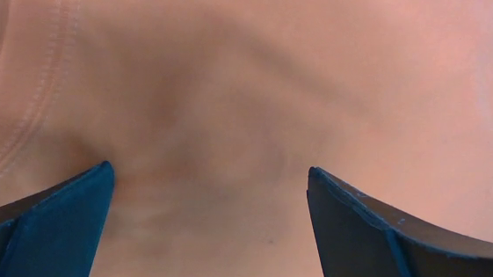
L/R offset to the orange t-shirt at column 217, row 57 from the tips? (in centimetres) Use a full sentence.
Laterally, the orange t-shirt at column 217, row 57 lies away from the gripper tips by 0.4 cm to the right.

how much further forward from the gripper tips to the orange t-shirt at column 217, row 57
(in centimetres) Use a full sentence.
The approach-axis offset between the TCP and the orange t-shirt at column 217, row 57 is 4.0 cm.

